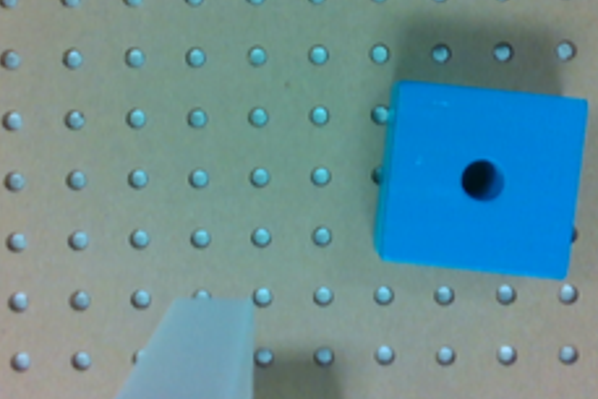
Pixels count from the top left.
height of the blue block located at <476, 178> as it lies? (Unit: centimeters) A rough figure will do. 3
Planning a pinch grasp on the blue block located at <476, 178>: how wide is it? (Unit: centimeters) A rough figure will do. 7
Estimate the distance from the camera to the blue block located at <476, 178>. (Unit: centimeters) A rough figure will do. 31
